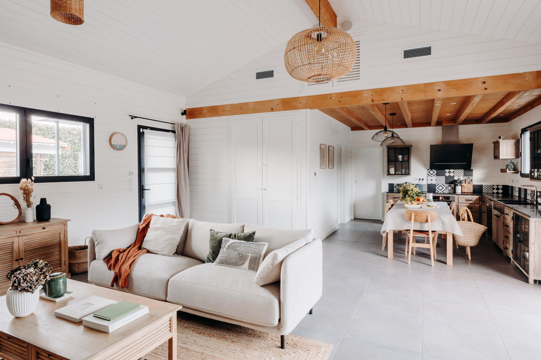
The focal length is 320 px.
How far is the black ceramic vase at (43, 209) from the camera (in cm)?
398.6
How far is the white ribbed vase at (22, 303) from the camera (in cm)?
210.4
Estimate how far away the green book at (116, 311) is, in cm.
212.3
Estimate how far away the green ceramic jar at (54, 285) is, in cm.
244.1
